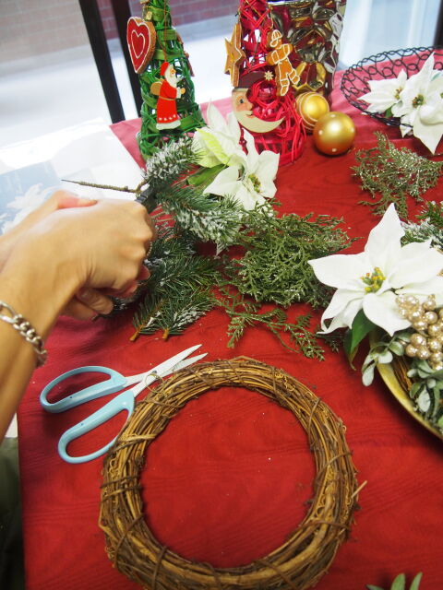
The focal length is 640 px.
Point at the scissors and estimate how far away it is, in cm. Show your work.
Pixel: (113, 403)
Edge pixels: (58, 442), (200, 344)
Apparent span = √((200 − 58)² + (442 − 344)²) = 173 px
Physical span ≈ 18.6 cm
Depth = focal length × physical span ÷ apparent span = 640 × 18.6 ÷ 173 = 68.8 cm
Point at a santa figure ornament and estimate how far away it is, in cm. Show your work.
Pixel: (167, 98)
Edge pixels: (167, 62), (167, 128)
Apparent span = 128 − 62 = 66 px
Physical span ≈ 9.5 cm
Depth = focal length × physical span ÷ apparent span = 640 × 9.5 ÷ 66 = 92.1 cm
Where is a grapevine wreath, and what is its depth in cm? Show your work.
Pixel: (266, 569)
Edge pixels: (101, 506), (354, 469)
Apparent span = √((354 − 101)² + (506 − 469)²) = 256 px
Physical span ≈ 23.2 cm
Depth = focal length × physical span ÷ apparent span = 640 × 23.2 ÷ 256 = 58.0 cm
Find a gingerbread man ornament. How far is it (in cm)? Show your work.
Pixel: (281, 63)
Edge pixels: (273, 29), (286, 92)
Apparent span = √((286 − 273)² + (92 − 29)²) = 64 px
Physical span ≈ 9.1 cm
Depth = focal length × physical span ÷ apparent span = 640 × 9.1 ÷ 64 = 91.0 cm
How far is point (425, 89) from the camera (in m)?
0.95
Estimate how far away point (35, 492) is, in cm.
63.7
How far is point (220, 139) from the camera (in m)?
0.85
